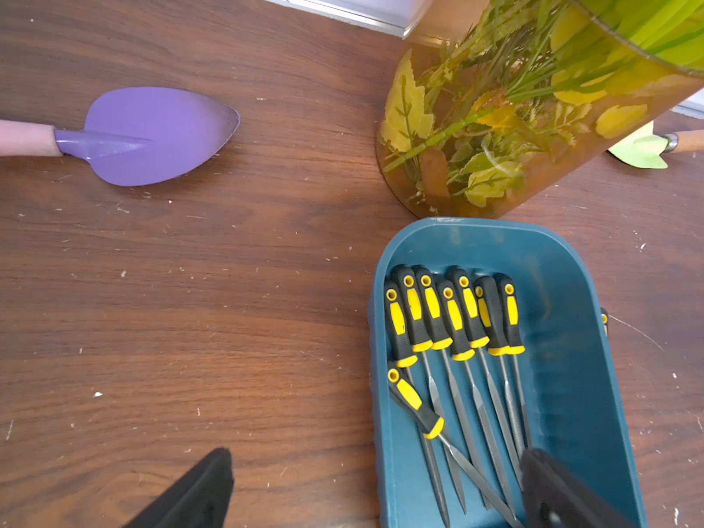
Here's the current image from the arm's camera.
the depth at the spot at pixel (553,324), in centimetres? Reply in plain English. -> Along the camera's viewing axis, the spot at pixel (553,324) is 22.3 centimetres out.
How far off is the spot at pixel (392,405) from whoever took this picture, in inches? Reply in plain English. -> The spot at pixel (392,405) lies at roughly 8.5 inches from the camera.
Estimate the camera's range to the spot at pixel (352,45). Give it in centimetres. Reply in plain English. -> In this image, the depth of the spot at pixel (352,45) is roughly 32.2 centimetres.
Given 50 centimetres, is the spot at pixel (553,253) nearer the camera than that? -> Yes.
